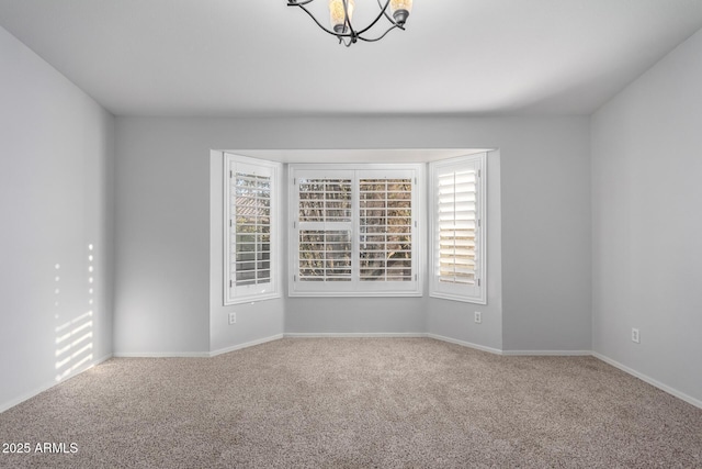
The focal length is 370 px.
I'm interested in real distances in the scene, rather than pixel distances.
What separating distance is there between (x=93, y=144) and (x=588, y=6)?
403 centimetres

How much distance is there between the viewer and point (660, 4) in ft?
7.26

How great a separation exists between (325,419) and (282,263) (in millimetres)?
2260

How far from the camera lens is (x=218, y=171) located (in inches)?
150

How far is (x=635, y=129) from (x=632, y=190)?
20.5 inches

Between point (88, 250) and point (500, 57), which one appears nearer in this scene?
point (500, 57)

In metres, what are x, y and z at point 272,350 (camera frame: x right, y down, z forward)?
(-0.82, 1.21, 3.81)

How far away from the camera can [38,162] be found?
9.03 ft

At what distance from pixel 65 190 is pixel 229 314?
1.83m

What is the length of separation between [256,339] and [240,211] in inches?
56.3

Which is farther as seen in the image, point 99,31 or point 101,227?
point 101,227

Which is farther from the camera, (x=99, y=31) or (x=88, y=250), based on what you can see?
(x=88, y=250)

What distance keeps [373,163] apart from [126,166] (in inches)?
103

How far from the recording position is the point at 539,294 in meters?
3.72

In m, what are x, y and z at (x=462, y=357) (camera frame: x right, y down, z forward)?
(1.09, 1.21, 3.59)

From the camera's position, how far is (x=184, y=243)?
3.70m

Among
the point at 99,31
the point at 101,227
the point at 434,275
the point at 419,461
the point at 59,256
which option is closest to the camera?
the point at 419,461

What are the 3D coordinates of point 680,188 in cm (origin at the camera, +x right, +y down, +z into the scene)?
(242, -34, 269)

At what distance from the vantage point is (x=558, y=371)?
322 centimetres

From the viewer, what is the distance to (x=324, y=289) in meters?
4.35

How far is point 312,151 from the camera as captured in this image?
3846 millimetres

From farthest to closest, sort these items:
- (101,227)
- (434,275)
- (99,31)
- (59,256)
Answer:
(434,275) > (101,227) > (59,256) > (99,31)

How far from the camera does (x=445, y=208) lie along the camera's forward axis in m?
4.16
